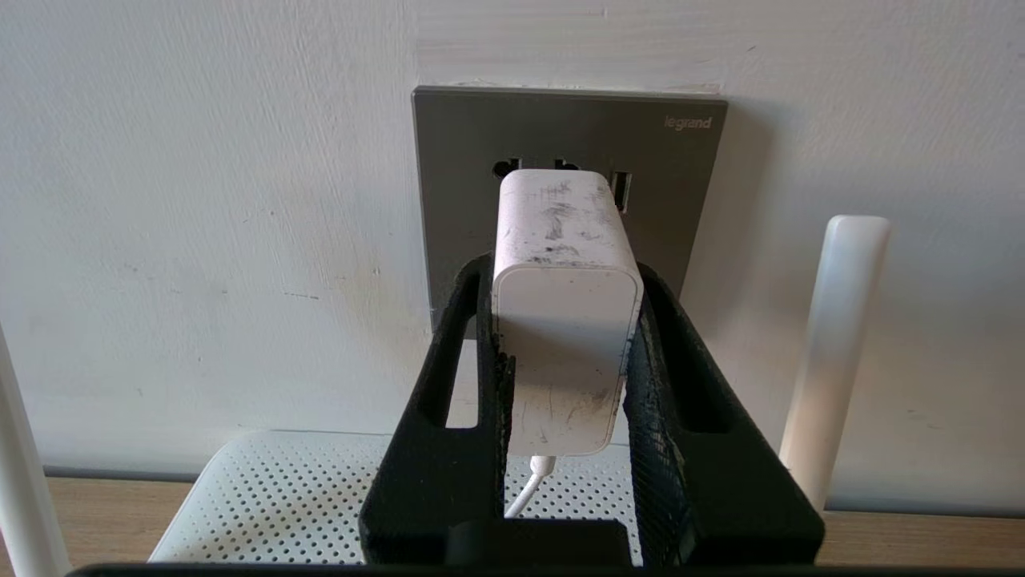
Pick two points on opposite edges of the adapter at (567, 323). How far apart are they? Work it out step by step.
Real size ≈ 3.0 cm
Opposite edges: (494, 323), (637, 323)
Apparent size = 637 - 494 = 143 px
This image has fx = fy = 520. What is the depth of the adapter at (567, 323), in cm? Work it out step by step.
Depth = focal length * real size / apparent size = 520 * 3.0 / 143 = 10.9 cm
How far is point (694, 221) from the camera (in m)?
0.171
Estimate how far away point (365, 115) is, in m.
0.165
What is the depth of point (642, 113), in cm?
15.3
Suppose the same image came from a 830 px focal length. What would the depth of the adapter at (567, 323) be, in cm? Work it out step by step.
Depth = focal length * real size / apparent size = 830 * 3.0 / 143 = 17.4 cm
